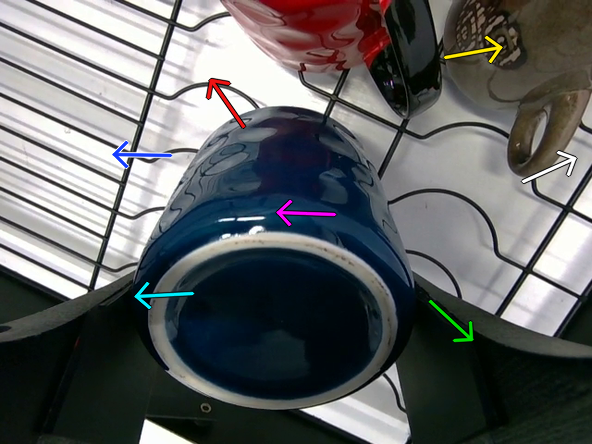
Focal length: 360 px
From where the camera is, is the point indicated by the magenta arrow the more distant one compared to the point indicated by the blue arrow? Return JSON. {"estimate": false}
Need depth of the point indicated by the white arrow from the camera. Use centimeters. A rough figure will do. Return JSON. {"estimate_cm": 19}
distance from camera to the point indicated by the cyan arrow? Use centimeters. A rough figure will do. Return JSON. {"estimate_cm": 10}
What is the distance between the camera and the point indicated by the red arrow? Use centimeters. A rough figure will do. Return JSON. {"estimate_cm": 20}
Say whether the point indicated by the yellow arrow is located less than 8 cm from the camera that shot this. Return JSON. {"estimate": false}
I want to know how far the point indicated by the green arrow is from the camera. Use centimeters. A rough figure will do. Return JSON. {"estimate_cm": 8}
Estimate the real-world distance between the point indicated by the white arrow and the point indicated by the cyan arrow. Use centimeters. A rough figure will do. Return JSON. {"estimate_cm": 22}
